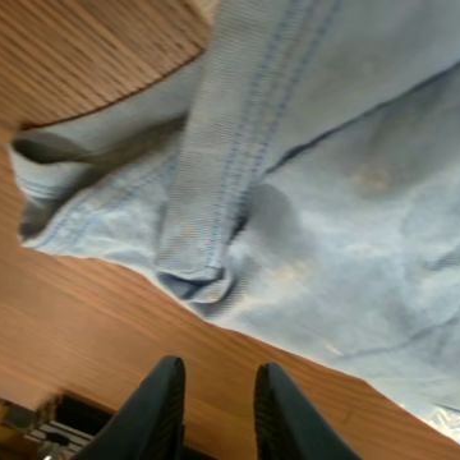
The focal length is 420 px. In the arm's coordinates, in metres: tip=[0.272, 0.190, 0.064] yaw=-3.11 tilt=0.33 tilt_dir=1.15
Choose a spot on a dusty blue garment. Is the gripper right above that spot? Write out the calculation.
Dusty blue garment: pixel (355, 184)
Where the gripper would land: (243, 231)
Gap right in the picture ≈ 0.031 m
Gap up in the picture ≈ 0.019 m
Picture right, in the arm's axes = (cos(yaw), sin(yaw)) = (cos(-3.11), sin(-3.11)) = (-1.000, -0.032)
Picture up, in the arm's axes = (-sin(yaw), cos(yaw)) = (0.032, -1.000)
Move = gap right × picture right + gap up × picture up = 0.031 × (-1.000, -0.032) + 0.019 × (0.032, -1.000) = (-0.030, -0.020) m
Goal = tip + move = (0.272, 0.190) + (-0.030, -0.020) = (0.242, 0.170) m
Length of the move = √((-0.030)² + (-0.020)²) = 0.036 m
Lined up (within 0.02 m)? 0.036 ≥ 0.02, so no
